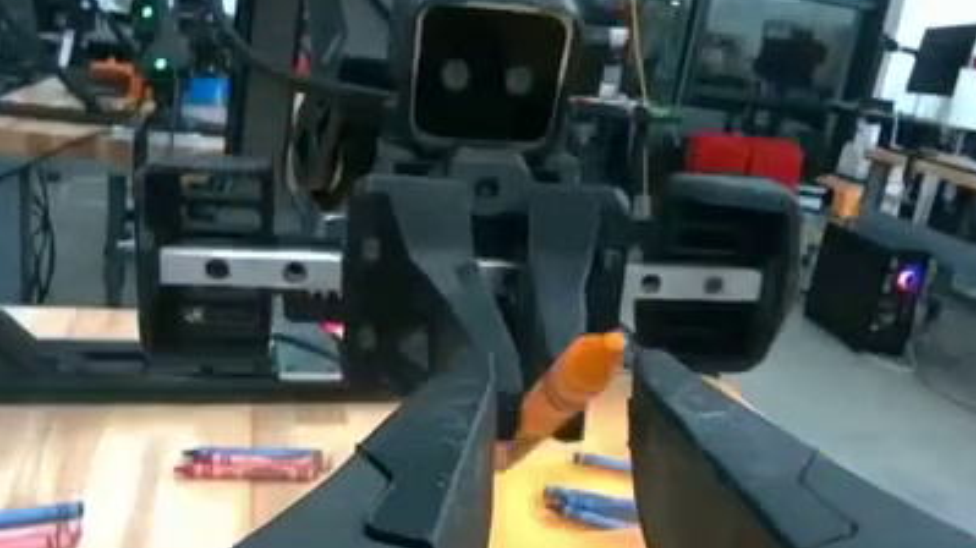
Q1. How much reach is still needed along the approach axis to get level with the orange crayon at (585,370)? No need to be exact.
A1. Roughly 19 millimetres

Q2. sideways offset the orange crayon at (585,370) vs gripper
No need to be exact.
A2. Right: 3 millimetres

